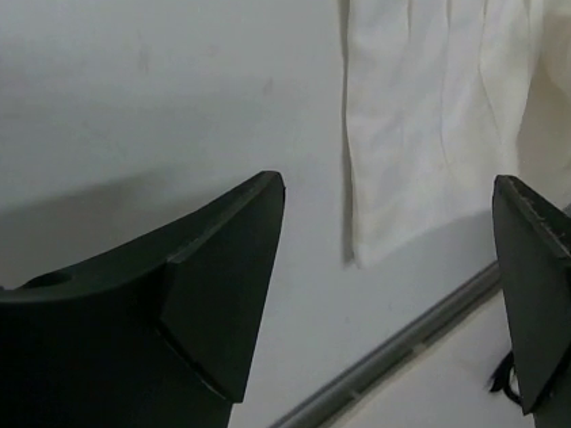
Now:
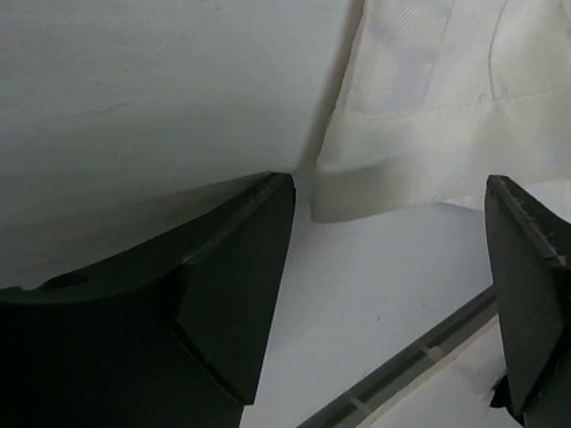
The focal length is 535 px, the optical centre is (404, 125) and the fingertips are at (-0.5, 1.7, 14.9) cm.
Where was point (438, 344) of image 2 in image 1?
[425, 341]
